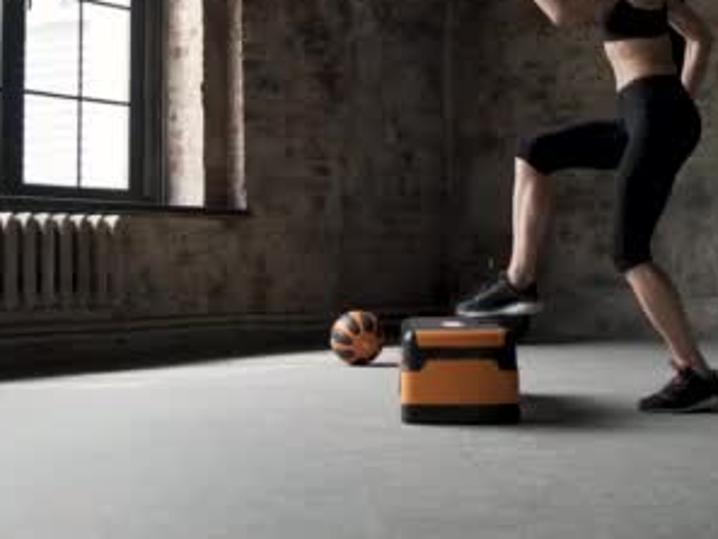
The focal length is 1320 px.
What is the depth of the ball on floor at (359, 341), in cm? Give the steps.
Endpoints: (356, 309), (356, 366)
Real size: about 25.9 cm
Apparent size = 366 - 309 = 57 px
Distance = focal length * real size / apparent size = 1320 * 25.9 / 57 = 599.8 cm
